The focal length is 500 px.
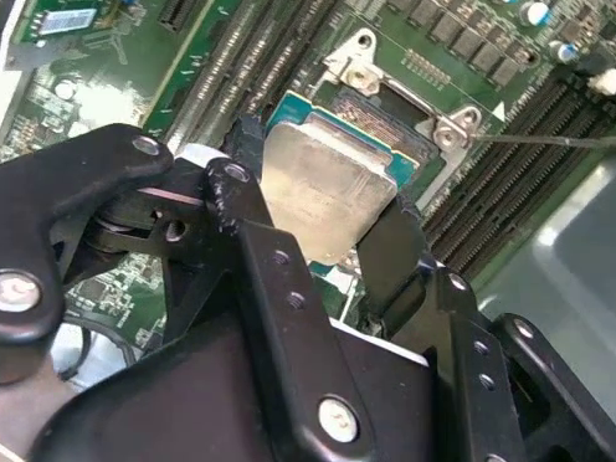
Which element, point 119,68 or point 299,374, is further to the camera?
point 119,68

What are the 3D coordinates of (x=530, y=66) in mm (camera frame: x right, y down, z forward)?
(91, -68, 202)

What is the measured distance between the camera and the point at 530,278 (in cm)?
22.7

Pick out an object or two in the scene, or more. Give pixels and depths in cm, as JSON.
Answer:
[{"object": "thin locking lever", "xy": [554, 142], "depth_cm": 21.2}, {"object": "cpu", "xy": [328, 179], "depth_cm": 14.1}]

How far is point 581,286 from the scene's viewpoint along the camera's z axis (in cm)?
20.3

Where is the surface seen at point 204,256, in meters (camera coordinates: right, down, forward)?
(-0.023, 0.005, 0.107)

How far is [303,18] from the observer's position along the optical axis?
7.42 inches

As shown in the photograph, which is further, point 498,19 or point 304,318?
point 498,19

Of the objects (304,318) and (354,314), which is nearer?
(304,318)

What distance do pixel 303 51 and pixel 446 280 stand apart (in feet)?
0.376

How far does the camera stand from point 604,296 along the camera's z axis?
0.192 metres

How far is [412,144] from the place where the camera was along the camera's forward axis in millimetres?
211

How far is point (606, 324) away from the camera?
18.4 centimetres

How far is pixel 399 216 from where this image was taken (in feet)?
0.473

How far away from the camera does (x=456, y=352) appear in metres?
0.092

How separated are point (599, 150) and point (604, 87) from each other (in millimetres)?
39

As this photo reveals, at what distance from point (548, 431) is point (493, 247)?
0.148 metres

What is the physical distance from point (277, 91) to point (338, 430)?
0.162 m
